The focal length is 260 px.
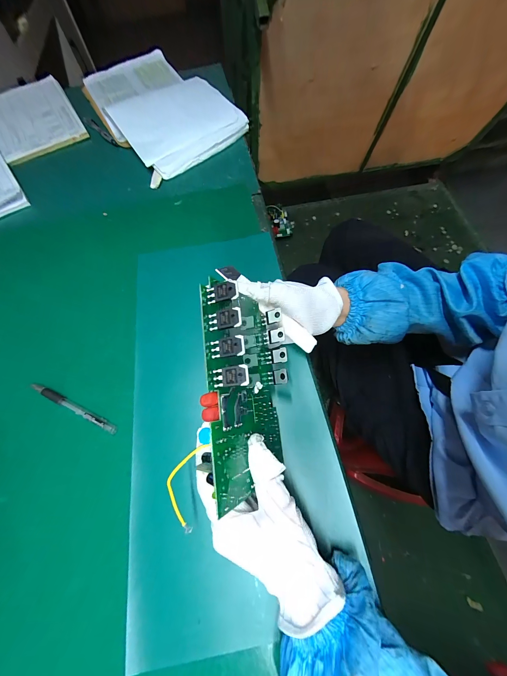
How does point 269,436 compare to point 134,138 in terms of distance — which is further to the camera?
point 134,138

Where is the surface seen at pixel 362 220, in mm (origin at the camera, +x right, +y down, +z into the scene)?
(456, -491, 1083)

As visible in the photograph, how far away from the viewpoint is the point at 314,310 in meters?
0.307

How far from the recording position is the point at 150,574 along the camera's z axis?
243 mm

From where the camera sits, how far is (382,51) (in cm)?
66.8

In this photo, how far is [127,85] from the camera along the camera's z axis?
0.624 m

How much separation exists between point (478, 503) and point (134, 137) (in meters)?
0.811

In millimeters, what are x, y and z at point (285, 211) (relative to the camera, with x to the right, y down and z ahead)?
(132, -530, 1086)

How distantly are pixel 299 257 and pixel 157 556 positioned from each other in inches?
38.94

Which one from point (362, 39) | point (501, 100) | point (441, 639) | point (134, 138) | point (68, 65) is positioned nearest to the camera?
point (134, 138)

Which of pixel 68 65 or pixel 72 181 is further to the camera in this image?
pixel 68 65

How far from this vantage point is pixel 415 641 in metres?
0.714

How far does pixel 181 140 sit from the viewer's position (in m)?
0.509

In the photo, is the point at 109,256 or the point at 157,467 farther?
the point at 109,256

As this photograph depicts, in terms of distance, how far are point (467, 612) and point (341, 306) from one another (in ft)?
3.539

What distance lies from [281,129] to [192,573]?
109.0cm

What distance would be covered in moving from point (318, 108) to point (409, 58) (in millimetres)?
248

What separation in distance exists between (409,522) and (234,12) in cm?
144.3

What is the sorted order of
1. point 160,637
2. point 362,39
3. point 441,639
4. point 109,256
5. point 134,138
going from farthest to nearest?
point 441,639
point 362,39
point 134,138
point 109,256
point 160,637

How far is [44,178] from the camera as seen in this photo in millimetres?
521

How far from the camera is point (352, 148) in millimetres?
951

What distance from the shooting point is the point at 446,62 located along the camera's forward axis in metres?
0.723

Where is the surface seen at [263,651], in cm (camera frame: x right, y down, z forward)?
(0.9, 27.6, 22.8)
